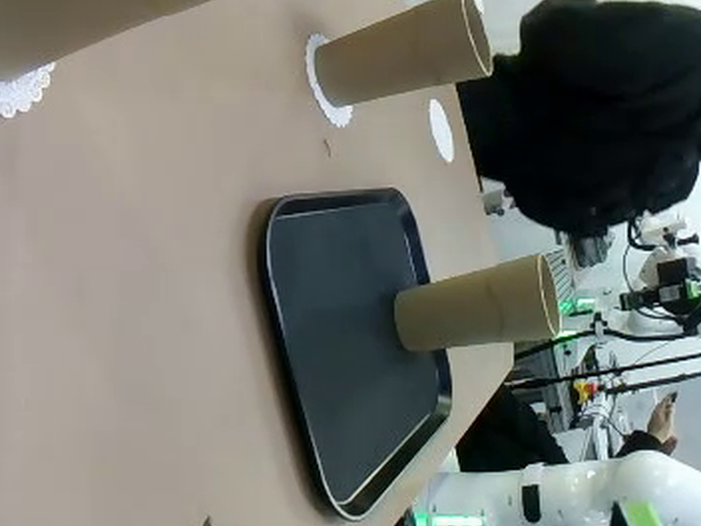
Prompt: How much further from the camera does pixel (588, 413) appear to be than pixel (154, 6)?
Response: roughly 2.431 metres

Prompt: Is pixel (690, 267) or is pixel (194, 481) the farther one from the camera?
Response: pixel (690, 267)

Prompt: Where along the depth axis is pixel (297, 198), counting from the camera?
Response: roughly 0.560 metres

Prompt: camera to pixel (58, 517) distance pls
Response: roughly 0.310 metres

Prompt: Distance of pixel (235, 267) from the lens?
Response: roughly 0.497 metres

